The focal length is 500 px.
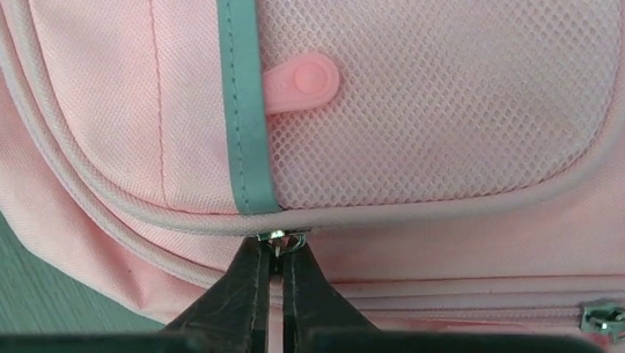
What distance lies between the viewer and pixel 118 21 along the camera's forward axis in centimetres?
12.5

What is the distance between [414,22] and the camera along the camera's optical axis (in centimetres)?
11.9

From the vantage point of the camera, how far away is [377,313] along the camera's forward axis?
139 mm

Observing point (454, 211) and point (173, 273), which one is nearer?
point (454, 211)

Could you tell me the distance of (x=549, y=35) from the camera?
4.66 inches

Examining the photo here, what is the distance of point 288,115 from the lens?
0.390 ft

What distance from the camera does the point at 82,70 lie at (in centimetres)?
13.0

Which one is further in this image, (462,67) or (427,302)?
(427,302)

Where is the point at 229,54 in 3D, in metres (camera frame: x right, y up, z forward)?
(-0.020, 0.029, 0.118)

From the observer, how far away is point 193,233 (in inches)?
4.95

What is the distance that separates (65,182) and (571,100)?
13.2cm

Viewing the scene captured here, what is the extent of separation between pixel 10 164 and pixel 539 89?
154 millimetres

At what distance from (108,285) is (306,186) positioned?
0.081 metres

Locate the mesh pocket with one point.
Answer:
(442, 63)

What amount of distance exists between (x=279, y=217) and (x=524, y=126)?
61 millimetres

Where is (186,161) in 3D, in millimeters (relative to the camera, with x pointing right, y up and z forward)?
(-31, 4, 123)

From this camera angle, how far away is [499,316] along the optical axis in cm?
14.3
